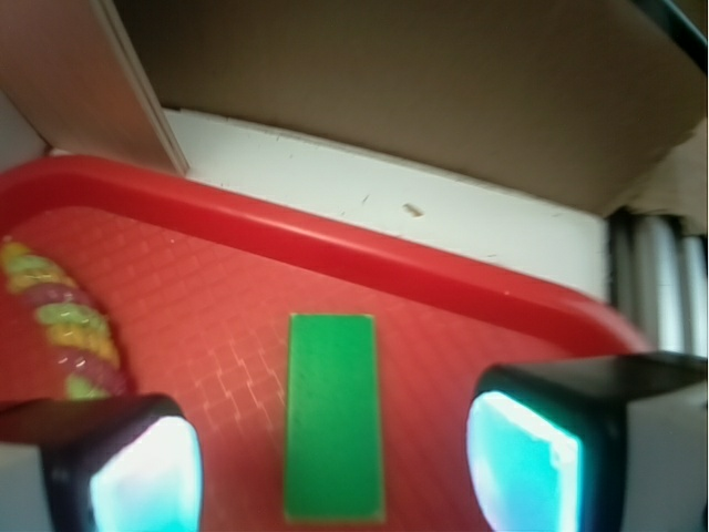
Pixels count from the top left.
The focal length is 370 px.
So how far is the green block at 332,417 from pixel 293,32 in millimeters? roughly 145mm
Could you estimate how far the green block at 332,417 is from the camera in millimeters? roughly 121mm
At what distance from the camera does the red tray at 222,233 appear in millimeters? roughly 159mm
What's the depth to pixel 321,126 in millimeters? roughly 180mm
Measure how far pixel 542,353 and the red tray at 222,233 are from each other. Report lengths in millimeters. roughly 146mm
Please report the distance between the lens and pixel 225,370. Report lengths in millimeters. roughly 142mm
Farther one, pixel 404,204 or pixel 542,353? pixel 404,204
